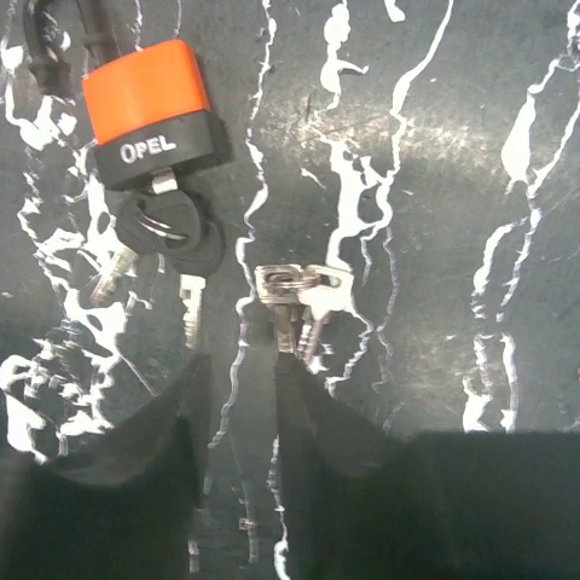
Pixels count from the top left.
Operator: Tell the distance of the fingers tips to the key at (326, 299). [metres] Number only.
Robot: 0.068
